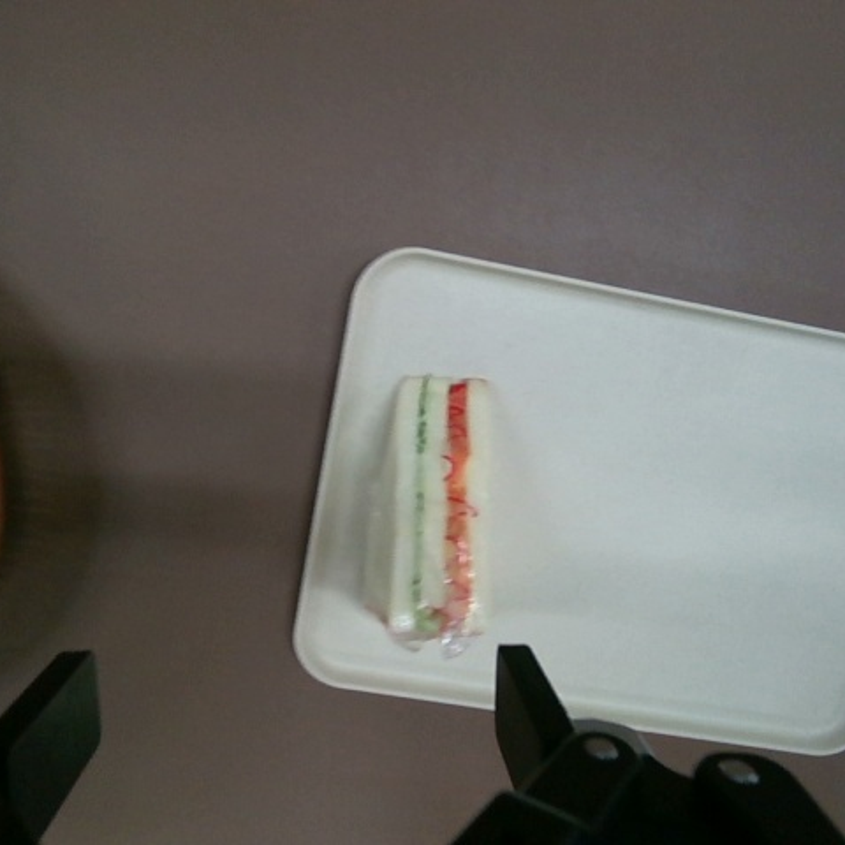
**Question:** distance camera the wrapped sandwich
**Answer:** 0.323 meters.

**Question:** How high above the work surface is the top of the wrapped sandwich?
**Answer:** 0.104 meters.

